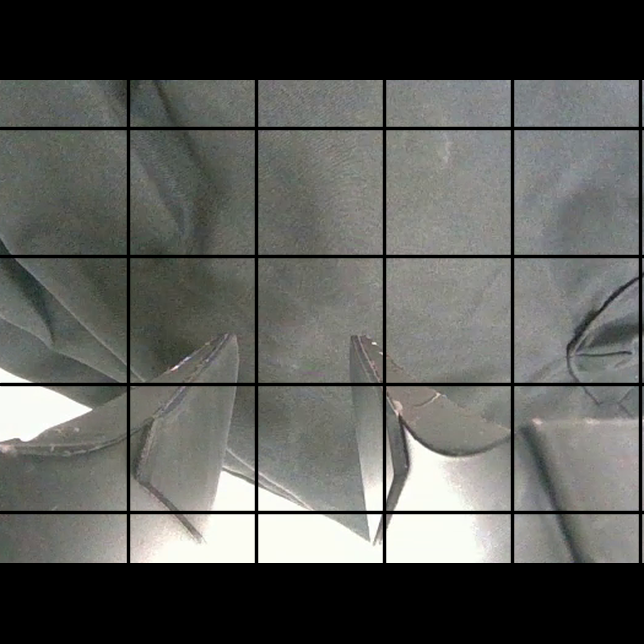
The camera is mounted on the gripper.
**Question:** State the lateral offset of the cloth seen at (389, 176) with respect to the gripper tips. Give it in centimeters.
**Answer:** 3.3 cm right

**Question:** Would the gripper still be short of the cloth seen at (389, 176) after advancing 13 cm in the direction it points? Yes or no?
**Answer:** no

